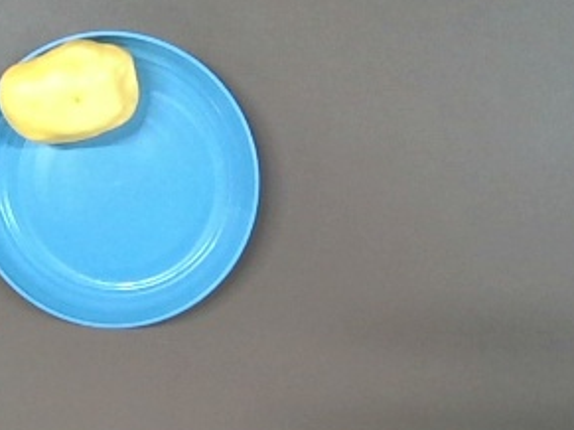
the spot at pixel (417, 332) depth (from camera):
0.55 m.
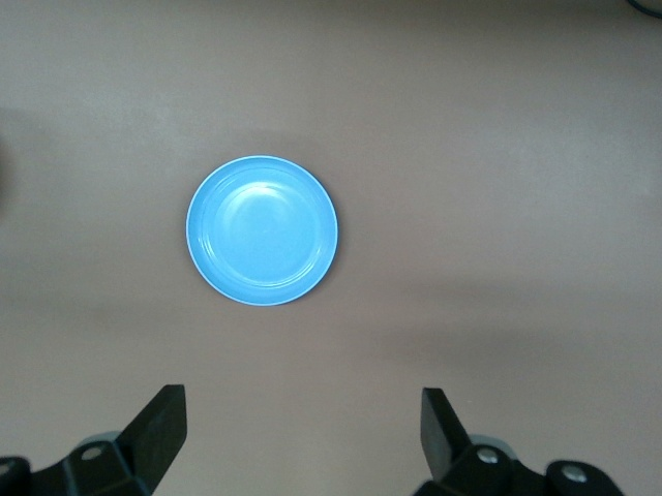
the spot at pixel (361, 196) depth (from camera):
0.54 m.
